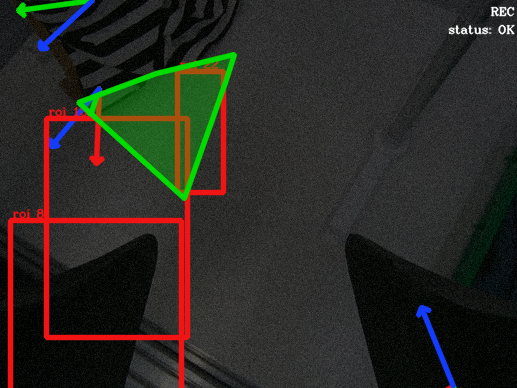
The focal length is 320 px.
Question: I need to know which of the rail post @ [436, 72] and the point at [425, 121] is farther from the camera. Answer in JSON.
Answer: {"estimate": "point at [425, 121]"}

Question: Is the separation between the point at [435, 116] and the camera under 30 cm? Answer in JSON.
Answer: {"estimate": false}

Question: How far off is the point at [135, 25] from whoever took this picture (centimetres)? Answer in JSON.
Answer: {"estimate_cm": 47.8}

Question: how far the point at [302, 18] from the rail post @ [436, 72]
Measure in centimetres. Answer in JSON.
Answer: {"estimate_cm": 34.1}

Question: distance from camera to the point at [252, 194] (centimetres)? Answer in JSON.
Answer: {"estimate_cm": 49.5}

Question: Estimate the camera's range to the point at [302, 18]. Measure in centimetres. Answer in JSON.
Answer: {"estimate_cm": 58.0}

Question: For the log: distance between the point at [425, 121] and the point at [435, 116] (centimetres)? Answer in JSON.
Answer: {"estimate_cm": 1.9}

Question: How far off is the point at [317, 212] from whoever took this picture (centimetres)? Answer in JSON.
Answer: {"estimate_cm": 48.3}

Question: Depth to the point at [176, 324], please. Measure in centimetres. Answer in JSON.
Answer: {"estimate_cm": 45.0}

